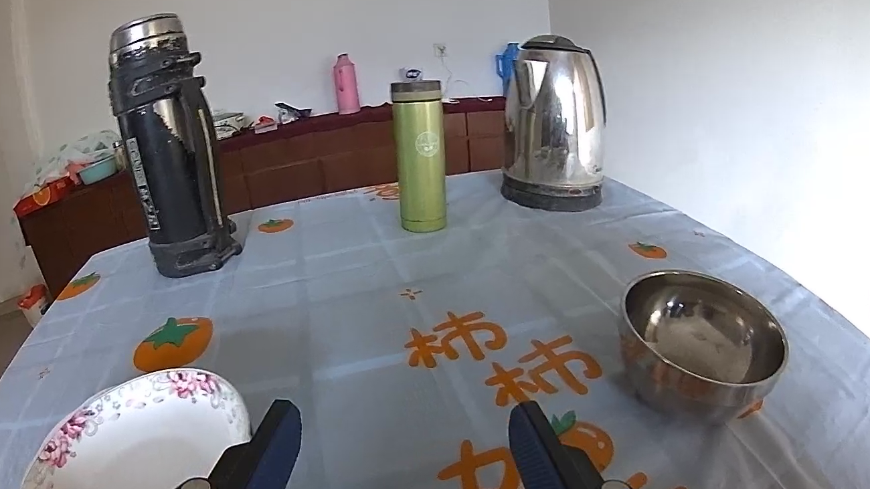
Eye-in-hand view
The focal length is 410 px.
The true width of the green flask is 5.6 centimetres.
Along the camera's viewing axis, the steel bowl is 22.4 centimetres out.
